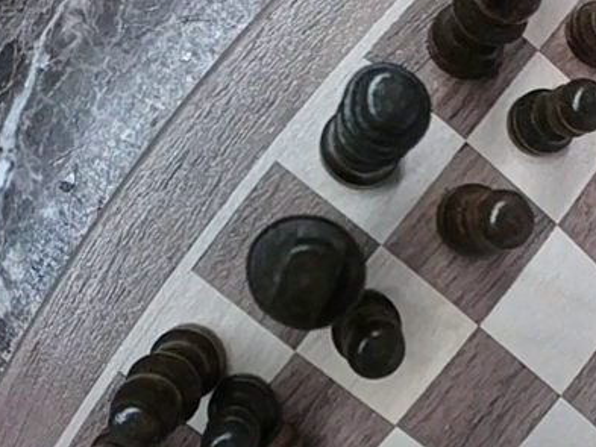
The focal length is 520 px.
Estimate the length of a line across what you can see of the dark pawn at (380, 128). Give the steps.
Real size ~ 1.2 cm
Endpoints: (339, 106), (412, 146)
Apparent size = sqrt((412 - 339)**2 + (146 - 106)**2) = 83 px
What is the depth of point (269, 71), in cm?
10.8
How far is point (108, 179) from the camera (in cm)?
13.3
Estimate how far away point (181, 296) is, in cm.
11.4
